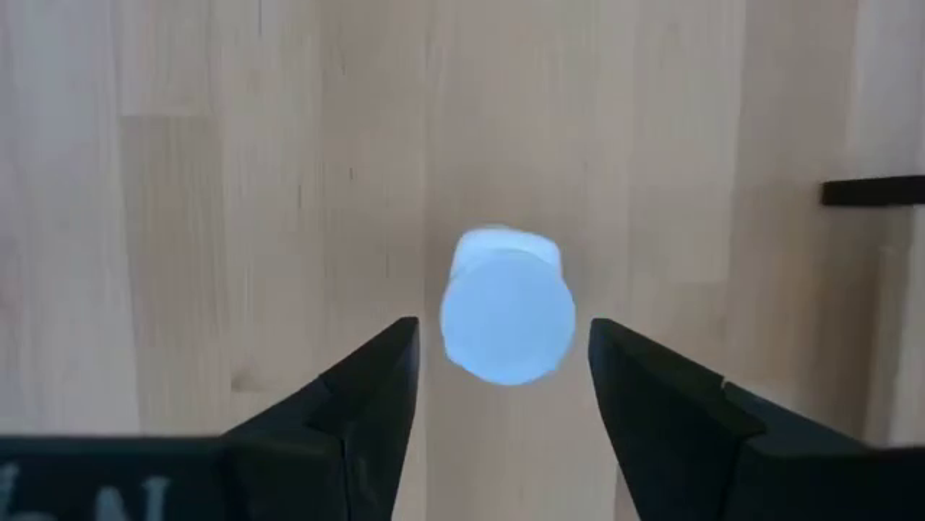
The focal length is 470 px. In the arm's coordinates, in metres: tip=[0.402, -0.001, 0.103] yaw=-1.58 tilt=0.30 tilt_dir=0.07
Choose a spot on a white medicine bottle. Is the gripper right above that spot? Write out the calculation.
White medicine bottle: at (505, 314)
Where the gripper would land: (499, 316)
Offset right in the image: about 0.002 m
Offset up in the image: about 0.001 m
Image right, in the arm's axes = (cos(yaw), sin(yaw)) = (cos(-1.58), sin(-1.58)) = (-0.009, -1.000)
Image up, in the arm's axes = (-sin(yaw), cos(yaw)) = (1.000, -0.009)
Move = offset right * image right + offset up * image up = 0.002 * (-0.009, -1.000) + 0.001 * (1.000, -0.009) = (0.001, -0.002) m
New position = tip + move = (0.402, -0.001) + (0.001, -0.002) = (0.403, -0.003) m
Distance to move = sqrt(0.001^2 + (-0.002)^2) = 0.002 m
Lined up (within 0.02 m)? 0.002 < 0.02, so yes
